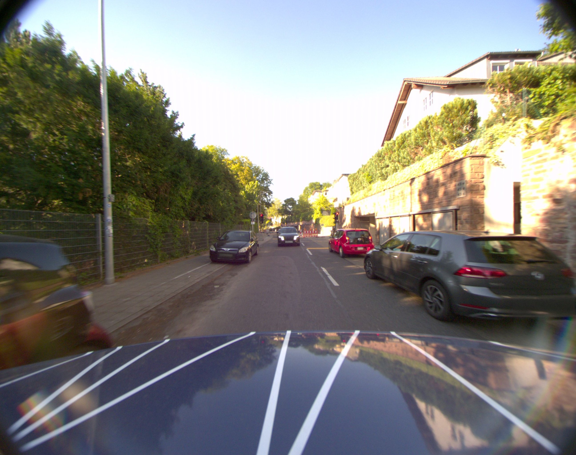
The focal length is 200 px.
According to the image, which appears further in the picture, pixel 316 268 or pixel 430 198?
pixel 430 198

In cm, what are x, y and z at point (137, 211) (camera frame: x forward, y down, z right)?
(692, -64, -519)

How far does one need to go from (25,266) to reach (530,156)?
935cm

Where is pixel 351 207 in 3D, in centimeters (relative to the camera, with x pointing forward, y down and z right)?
(2056, -221, 636)

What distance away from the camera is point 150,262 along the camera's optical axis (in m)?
7.89

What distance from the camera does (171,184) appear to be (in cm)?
891

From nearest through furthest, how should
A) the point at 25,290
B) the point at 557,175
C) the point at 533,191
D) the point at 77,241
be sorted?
1. the point at 25,290
2. the point at 557,175
3. the point at 533,191
4. the point at 77,241

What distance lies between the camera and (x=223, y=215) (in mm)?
16884

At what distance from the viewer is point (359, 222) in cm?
1988

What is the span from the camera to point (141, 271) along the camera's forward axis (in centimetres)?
746

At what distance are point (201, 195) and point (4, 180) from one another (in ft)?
22.9

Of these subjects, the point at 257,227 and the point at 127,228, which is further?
the point at 257,227

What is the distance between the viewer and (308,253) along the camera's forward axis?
12629 millimetres

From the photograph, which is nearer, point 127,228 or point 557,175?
point 557,175

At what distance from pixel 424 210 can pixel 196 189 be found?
1169 cm

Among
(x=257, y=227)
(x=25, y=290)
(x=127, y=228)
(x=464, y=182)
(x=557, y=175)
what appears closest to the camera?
(x=25, y=290)

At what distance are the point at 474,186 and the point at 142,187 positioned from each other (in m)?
11.8

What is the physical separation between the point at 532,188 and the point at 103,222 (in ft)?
36.9

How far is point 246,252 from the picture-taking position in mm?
8836

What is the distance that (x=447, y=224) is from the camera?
26.1 feet

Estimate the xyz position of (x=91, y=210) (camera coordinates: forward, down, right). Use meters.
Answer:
(6.04, -0.59, -5.89)

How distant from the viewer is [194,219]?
1344 cm

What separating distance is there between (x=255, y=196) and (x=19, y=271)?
38.6 metres
